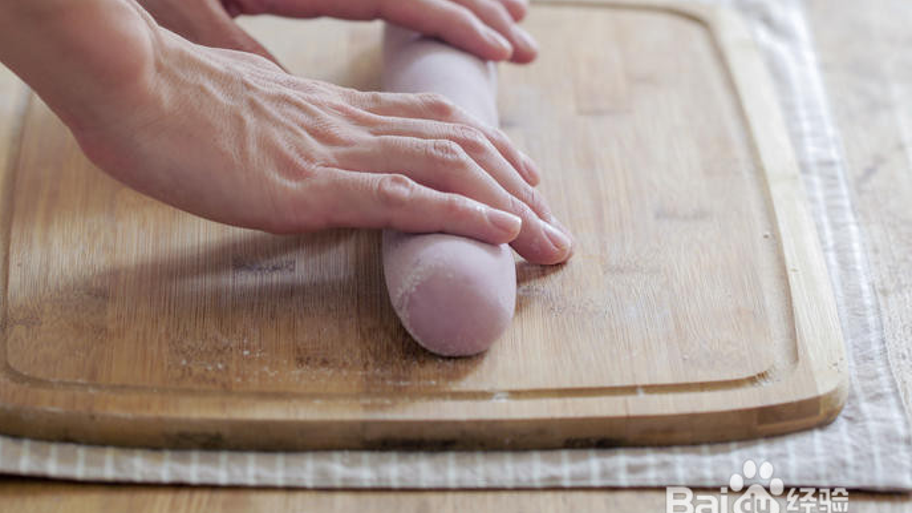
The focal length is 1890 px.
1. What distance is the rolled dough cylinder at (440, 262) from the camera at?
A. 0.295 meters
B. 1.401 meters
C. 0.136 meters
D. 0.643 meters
D
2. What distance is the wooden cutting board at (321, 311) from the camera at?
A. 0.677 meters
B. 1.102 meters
A
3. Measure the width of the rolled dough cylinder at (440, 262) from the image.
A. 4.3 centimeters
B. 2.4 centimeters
A
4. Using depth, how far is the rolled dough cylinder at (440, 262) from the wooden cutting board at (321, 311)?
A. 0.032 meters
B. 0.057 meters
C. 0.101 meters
B
